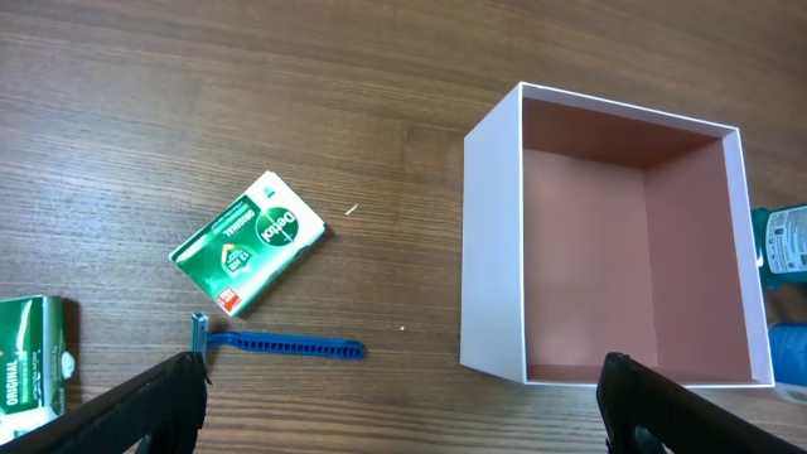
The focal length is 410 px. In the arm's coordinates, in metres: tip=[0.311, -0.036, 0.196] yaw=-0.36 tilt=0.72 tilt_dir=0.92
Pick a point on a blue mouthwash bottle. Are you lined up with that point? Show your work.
Blue mouthwash bottle: pixel (779, 225)
Going straight down, the gripper lands at: (330, 338)
Error right in the image ~ 0.383 m
Error up in the image ~ 0.097 m
Image right, in the arm's axes = (cos(yaw), sin(yaw)) = (cos(-0.36), sin(-0.36)) = (0.936, -0.352)
Image up, in the arm's axes = (-sin(yaw), cos(yaw)) = (0.352, 0.936)
Move = error right * image right + error up * image up = 0.383 * (0.936, -0.352) + 0.097 * (0.352, 0.936) = (0.393, -0.044) m
Goal = tip + move = (0.311, -0.036) + (0.393, -0.044) = (0.704, -0.080) m
Distance to move = sqrt(0.393**2 + (-0.044)**2) = 0.395 m
Lined up (within 0.02 m)? 0.395 >= 0.02, so no
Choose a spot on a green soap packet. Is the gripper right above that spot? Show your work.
Green soap packet: pixel (233, 257)
Going straight down, the gripper lands at: (330, 338)
Error right in the image ~ -0.066 m
Error up in the image ~ 0.051 m
Image right, in the arm's axes = (cos(yaw), sin(yaw)) = (cos(-0.36), sin(-0.36)) = (0.936, -0.352)
Image up, in the arm's axes = (-sin(yaw), cos(yaw)) = (0.352, 0.936)
Move = error right * image right + error up * image up = -0.066 * (0.936, -0.352) + 0.051 * (0.352, 0.936) = (-0.044, 0.071) m
Goal = tip + move = (0.311, -0.036) + (-0.044, 0.071) = (0.267, 0.035) m
Distance to move = sqrt((-0.044)**2 + 0.071**2) = 0.084 m
Lined up (within 0.02 m)? 0.084 >= 0.02, so no
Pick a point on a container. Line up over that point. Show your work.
Container: pixel (609, 256)
Going straight down, the gripper lands at: (330, 338)
Error right in the image ~ 0.245 m
Error up in the image ~ 0.071 m
Image right, in the arm's axes = (cos(yaw), sin(yaw)) = (cos(-0.36), sin(-0.36)) = (0.936, -0.352)
Image up, in the arm's axes = (-sin(yaw), cos(yaw)) = (0.352, 0.936)
Move = error right * image right + error up * image up = 0.245 * (0.936, -0.352) + 0.071 * (0.352, 0.936) = (0.254, -0.020) m
Goal = tip + move = (0.311, -0.036) + (0.254, -0.020) = (0.565, -0.056) m
Distance to move = sqrt(0.254**2 + (-0.020)**2) = 0.255 m
Lined up before moving (within 0.02 m)? 0.255 >= 0.02, so no
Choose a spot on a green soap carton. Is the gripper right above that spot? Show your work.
Green soap carton: pixel (38, 363)
Going straight down, the gripper lands at: (330, 338)
Error right in the image ~ -0.166 m
Error up in the image ~ -0.013 m
Image right, in the arm's axes = (cos(yaw), sin(yaw)) = (cos(-0.36), sin(-0.36)) = (0.936, -0.352)
Image up, in the arm's axes = (-sin(yaw), cos(yaw)) = (0.352, 0.936)
Move = error right * image right + error up * image up = -0.166 * (0.936, -0.352) + (-0.013) * (0.352, 0.936) = (-0.160, 0.046) m
Goal = tip + move = (0.311, -0.036) + (-0.160, 0.046) = (0.151, 0.010) m
Distance to move = sqrt((-0.160)**2 + 0.046**2) = 0.166 m
Lined up (within 0.02 m)? 0.166 >= 0.02, so no
